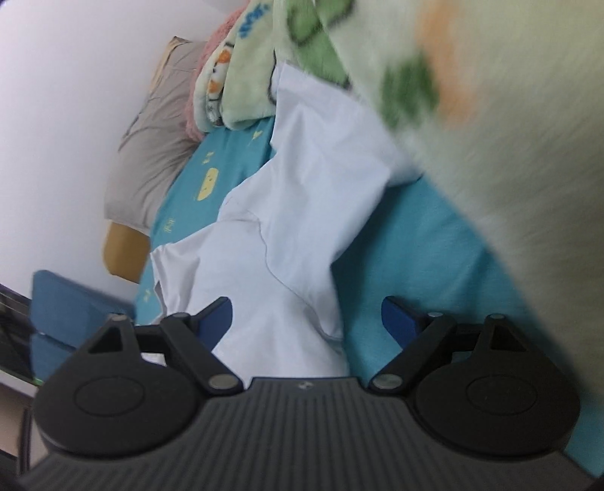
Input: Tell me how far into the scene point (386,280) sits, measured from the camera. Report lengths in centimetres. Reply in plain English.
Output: Measured from the camera, point (386,280) is 14.8 cm away.
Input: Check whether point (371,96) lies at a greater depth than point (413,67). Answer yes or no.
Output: Yes.
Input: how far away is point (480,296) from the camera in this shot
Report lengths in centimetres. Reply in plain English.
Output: From where the picture was taken, point (480,296) is about 10.4 cm away.
